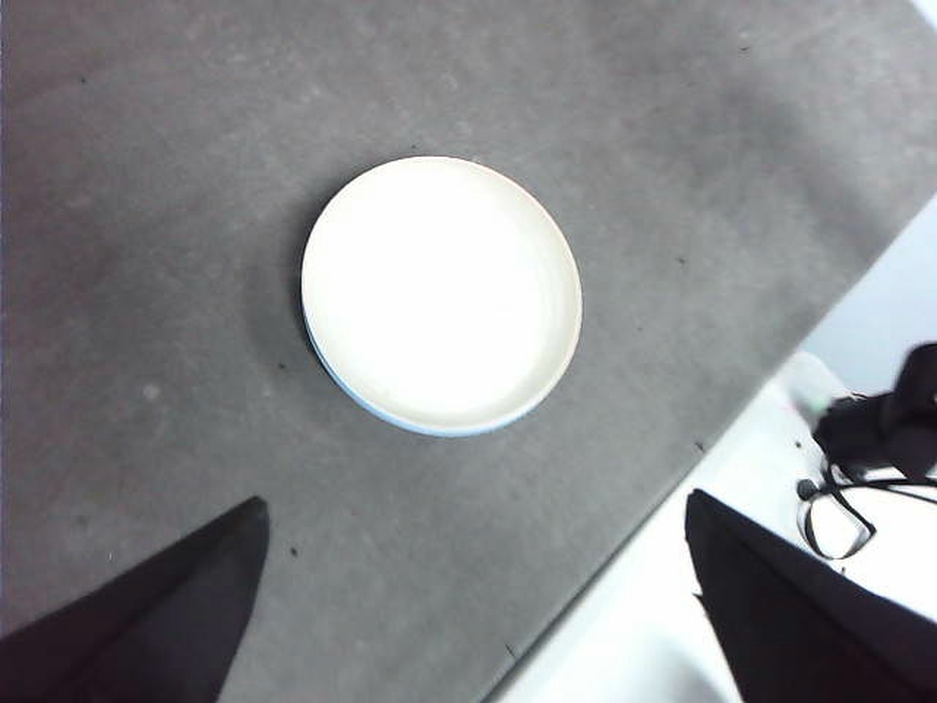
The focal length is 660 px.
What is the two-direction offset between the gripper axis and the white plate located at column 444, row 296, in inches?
left by 1.1, down by 2.5

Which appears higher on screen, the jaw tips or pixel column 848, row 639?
the jaw tips

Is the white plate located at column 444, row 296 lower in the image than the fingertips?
no

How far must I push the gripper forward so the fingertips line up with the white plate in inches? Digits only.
14.6

